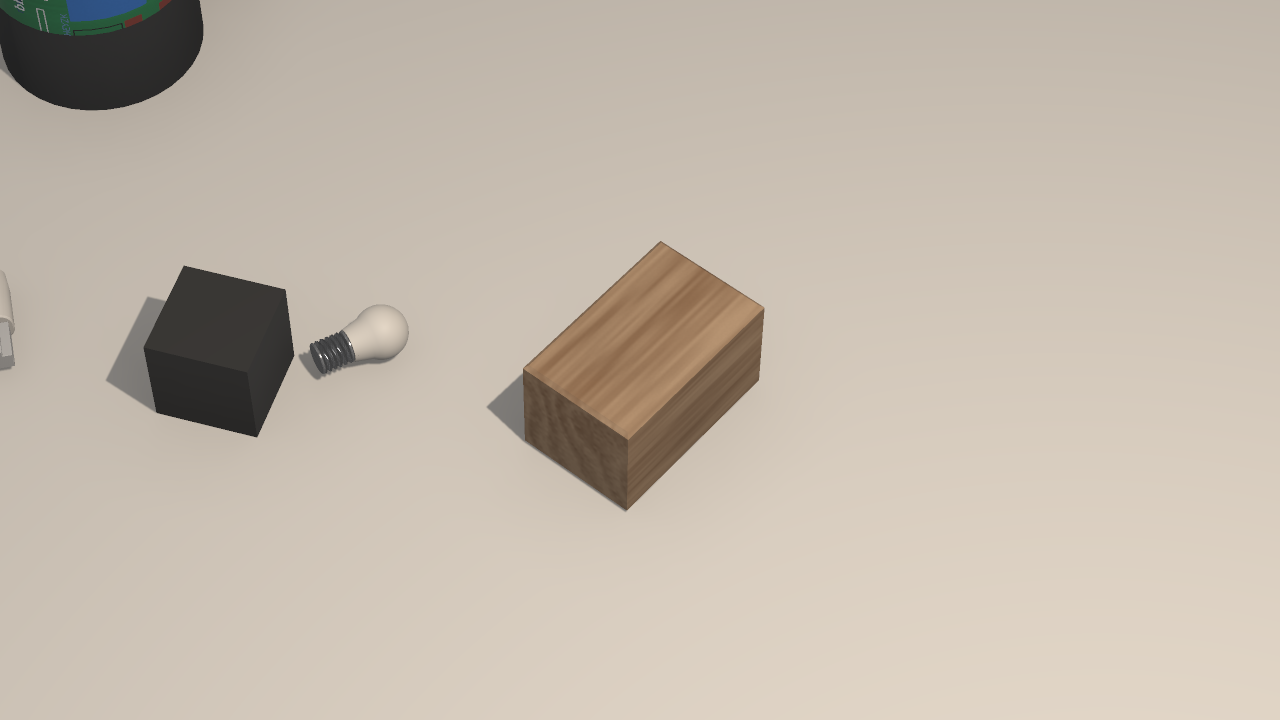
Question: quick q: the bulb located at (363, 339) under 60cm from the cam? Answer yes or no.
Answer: no

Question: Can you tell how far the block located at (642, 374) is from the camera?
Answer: 95cm

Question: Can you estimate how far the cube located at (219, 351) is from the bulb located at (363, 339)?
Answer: 5cm

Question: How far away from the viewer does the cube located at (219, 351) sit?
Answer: 96cm

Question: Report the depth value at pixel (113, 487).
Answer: 97cm

